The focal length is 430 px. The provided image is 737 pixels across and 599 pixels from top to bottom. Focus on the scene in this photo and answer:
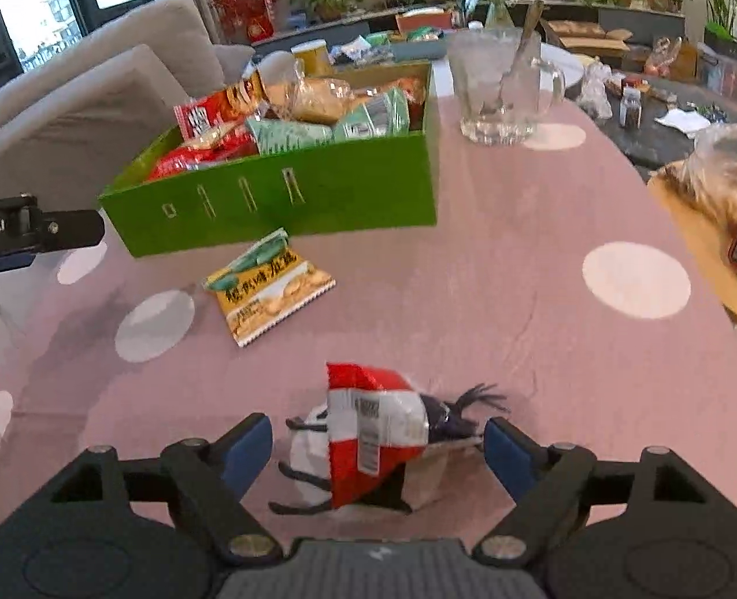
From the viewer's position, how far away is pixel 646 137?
27.54 inches

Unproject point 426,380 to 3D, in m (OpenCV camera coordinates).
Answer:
(0.027, 0.038, 0.199)

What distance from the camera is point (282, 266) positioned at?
26.4 cm

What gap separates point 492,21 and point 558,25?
1233 mm

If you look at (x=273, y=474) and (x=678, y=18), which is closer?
(x=273, y=474)

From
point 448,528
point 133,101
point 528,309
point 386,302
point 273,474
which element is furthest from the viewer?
point 133,101

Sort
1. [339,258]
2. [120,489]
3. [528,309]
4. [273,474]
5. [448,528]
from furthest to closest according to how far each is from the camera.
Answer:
[339,258], [528,309], [273,474], [448,528], [120,489]

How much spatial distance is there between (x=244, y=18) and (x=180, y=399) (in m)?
2.61

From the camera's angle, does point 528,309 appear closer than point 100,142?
Yes

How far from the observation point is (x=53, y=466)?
0.20 meters

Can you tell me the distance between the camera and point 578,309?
0.21 m

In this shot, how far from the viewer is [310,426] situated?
18.9 cm

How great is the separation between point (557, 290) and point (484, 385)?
7.5 cm

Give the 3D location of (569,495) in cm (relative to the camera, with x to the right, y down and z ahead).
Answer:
(3.7, 3.6, 6.7)

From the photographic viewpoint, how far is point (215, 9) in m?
2.02

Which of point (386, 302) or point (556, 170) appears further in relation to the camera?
point (556, 170)

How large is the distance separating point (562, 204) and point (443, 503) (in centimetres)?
21.9

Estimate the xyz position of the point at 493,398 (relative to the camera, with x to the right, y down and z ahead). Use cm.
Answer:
(5.6, 4.4, 18.4)

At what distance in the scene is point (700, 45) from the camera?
5.396 ft

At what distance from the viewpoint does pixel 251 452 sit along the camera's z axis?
110 millimetres

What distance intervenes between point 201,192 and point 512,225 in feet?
0.70

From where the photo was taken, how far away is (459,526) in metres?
0.15

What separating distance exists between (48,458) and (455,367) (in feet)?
0.86
